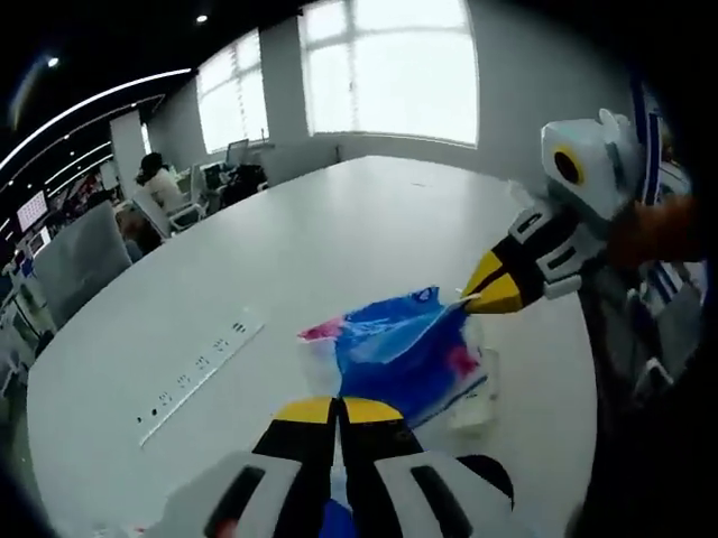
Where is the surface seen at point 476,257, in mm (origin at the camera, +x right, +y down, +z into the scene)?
(176, -37, 301)

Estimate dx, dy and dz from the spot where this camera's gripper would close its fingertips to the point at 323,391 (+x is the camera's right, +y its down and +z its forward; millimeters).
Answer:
(-27, 65, 111)

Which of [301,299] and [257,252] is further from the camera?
[257,252]

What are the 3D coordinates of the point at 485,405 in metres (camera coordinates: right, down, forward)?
(0.132, 0.120, 0.185)

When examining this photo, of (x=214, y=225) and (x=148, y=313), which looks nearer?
(x=148, y=313)

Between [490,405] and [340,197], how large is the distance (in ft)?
1.493

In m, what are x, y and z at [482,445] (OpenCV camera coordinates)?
(0.125, 0.154, 0.161)

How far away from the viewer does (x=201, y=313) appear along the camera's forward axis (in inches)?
14.25

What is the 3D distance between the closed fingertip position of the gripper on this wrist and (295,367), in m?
0.160

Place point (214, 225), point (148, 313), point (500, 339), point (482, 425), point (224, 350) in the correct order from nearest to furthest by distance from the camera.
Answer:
point (482, 425) < point (500, 339) < point (224, 350) < point (148, 313) < point (214, 225)

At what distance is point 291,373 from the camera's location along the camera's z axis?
10.17 inches

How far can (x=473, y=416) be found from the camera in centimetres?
18.2

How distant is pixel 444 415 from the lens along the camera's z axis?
0.630ft

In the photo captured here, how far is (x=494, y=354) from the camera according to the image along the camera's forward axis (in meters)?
0.214

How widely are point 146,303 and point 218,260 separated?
0.268 meters

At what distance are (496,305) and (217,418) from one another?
333mm

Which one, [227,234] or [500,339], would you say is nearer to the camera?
[500,339]

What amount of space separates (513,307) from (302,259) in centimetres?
31.0

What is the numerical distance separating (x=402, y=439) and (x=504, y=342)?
215 mm

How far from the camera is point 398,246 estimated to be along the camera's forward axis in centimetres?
34.8

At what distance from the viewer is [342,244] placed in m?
0.378

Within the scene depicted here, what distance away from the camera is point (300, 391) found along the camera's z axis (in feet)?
0.794

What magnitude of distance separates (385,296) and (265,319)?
16.8cm

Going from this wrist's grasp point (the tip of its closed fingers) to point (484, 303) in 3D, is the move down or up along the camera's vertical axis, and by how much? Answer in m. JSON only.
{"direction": "up", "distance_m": 0.036}

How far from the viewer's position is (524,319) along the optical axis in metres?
0.226

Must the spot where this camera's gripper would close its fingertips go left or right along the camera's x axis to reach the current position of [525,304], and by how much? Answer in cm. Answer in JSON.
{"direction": "right", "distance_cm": 12.9}

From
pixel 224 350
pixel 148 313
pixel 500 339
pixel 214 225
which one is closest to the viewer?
pixel 500 339
